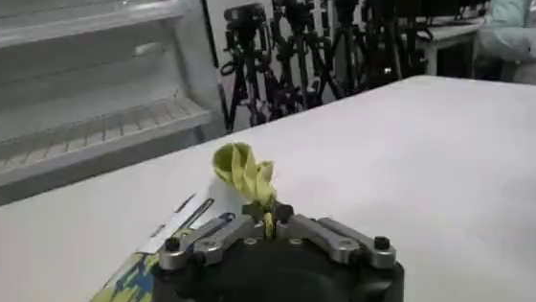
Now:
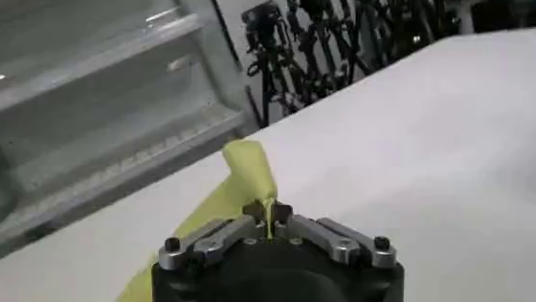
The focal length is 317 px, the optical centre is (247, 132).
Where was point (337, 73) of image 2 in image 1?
[308, 88]
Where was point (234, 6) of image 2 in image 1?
[219, 2]
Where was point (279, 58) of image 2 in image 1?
[256, 62]
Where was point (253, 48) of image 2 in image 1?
[230, 47]
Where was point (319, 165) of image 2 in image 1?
[295, 182]
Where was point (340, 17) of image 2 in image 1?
[319, 35]
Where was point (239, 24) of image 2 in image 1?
[221, 20]
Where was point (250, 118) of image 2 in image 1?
[218, 118]
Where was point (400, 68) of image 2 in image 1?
[378, 95]
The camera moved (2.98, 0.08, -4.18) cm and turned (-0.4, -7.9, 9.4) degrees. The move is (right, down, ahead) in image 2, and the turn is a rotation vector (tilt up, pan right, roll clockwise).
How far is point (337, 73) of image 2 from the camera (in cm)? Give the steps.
Same point in image 1: (308, 88)
Lens distortion: small
With the camera's turn undone = (308, 88) rotated by (0.4, 7.9, -9.4) degrees = (346, 71)
Shift in x = 346 - 337 = 9 px, too small to triangulate
Depth by eye ≈ 147.5 cm
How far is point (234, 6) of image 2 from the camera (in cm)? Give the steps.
Same point in image 1: (219, 2)
Lens distortion: small
With the camera's turn undone = (219, 2) rotated by (0.4, 7.9, -9.4) degrees = (242, 3)
Shift in x = 242 - 234 = 8 px, too small to triangulate
Depth by eye ≈ 162.1 cm
